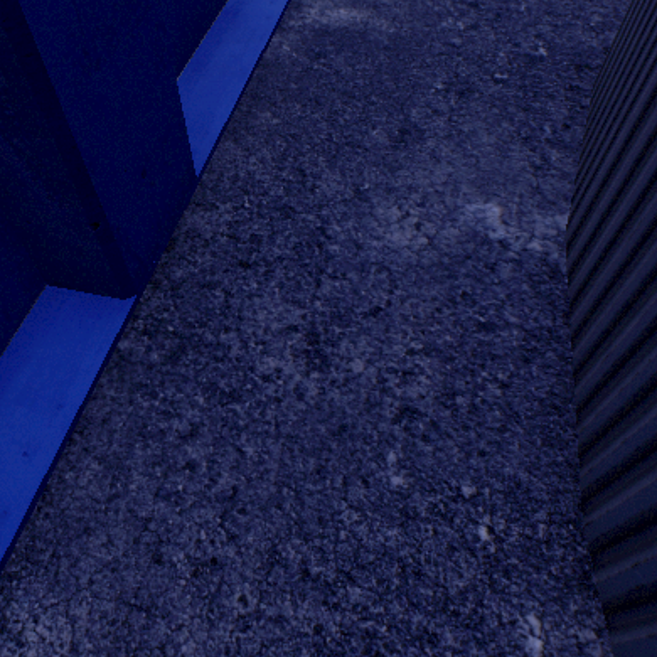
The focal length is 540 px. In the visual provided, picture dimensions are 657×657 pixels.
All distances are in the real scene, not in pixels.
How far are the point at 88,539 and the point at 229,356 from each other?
3.18 feet

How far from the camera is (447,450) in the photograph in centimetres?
228

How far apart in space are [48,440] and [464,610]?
1.73 metres

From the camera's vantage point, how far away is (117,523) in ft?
6.66

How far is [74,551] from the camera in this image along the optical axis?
196 centimetres

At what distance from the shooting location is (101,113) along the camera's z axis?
201 cm

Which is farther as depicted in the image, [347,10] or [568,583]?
[347,10]

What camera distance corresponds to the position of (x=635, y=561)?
1813mm

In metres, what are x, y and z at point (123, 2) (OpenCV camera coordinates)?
(-0.82, -1.29, 2.02)

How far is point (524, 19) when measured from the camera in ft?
14.0

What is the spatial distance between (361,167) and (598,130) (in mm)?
1222

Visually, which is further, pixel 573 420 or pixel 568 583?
pixel 573 420

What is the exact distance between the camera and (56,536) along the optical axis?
1985mm

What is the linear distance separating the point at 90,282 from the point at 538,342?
6.98 feet

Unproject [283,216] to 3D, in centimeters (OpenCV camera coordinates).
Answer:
(-27, -63, 302)

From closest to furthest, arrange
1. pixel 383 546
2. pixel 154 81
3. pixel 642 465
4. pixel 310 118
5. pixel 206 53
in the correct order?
pixel 642 465, pixel 383 546, pixel 154 81, pixel 310 118, pixel 206 53

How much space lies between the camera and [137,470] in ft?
7.06

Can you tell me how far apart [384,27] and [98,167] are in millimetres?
3041

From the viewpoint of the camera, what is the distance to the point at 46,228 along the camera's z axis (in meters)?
2.24

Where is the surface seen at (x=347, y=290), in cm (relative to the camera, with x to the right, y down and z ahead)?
(8, -19, 274)

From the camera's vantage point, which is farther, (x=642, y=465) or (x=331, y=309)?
(x=331, y=309)

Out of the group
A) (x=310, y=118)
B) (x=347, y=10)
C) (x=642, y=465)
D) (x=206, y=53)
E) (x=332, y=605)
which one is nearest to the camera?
(x=642, y=465)

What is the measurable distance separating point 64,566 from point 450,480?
152cm
